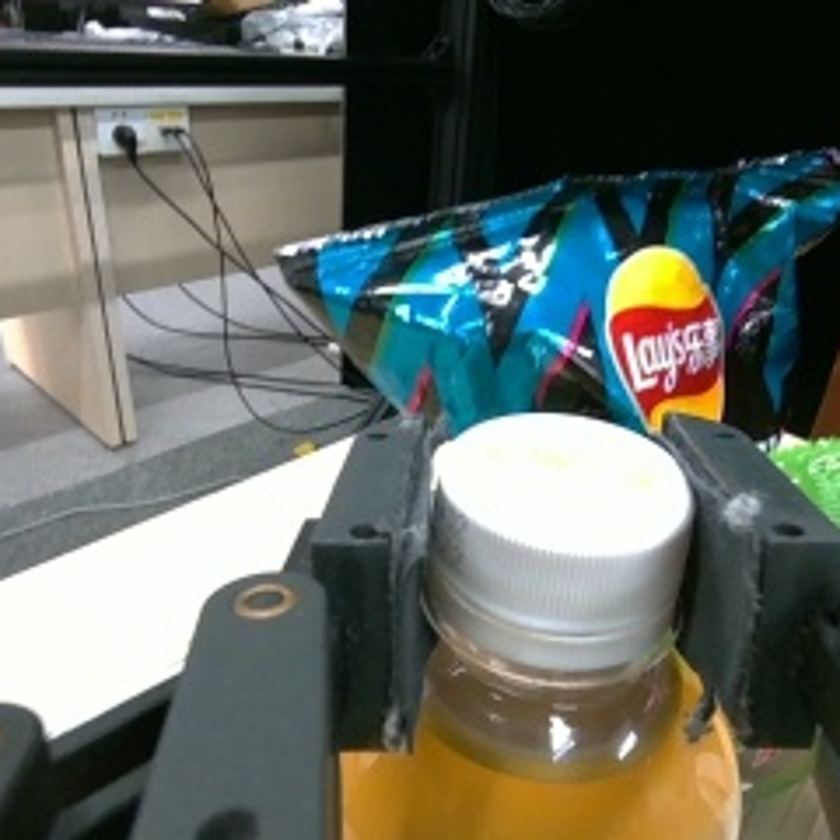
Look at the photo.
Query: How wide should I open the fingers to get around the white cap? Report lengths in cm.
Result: about 2.7 cm
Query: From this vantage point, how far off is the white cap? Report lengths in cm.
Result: about 7.8 cm
